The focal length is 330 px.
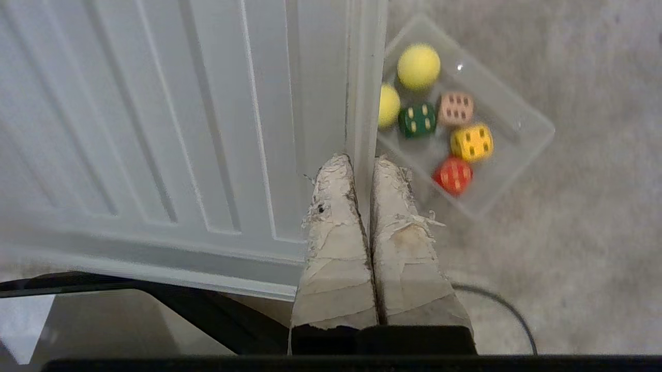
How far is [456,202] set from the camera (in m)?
0.525

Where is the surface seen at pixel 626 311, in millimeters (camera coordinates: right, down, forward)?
(491, 207, 544)

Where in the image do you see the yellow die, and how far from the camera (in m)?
[471,143], 0.501 m

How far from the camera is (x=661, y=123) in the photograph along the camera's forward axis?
1.752 ft

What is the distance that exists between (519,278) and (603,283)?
137 mm

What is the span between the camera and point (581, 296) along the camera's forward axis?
548mm

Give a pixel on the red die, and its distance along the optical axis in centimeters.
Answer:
(452, 175), 50.5 centimeters

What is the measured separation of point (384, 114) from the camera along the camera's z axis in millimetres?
497

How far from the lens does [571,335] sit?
21.66 inches

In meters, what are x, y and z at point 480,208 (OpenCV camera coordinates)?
(0.225, 0.033, 0.500)

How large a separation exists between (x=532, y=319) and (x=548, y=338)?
43mm

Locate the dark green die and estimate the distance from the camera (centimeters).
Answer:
(417, 120), 50.3 centimeters

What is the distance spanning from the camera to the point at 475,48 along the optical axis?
54.9 cm

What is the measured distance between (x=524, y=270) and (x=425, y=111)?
31.7 centimetres

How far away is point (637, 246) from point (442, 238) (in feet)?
1.044

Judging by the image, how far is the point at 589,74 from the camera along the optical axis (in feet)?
1.769

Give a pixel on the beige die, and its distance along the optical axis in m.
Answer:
(456, 109), 0.501 m

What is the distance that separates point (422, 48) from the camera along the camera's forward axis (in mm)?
497
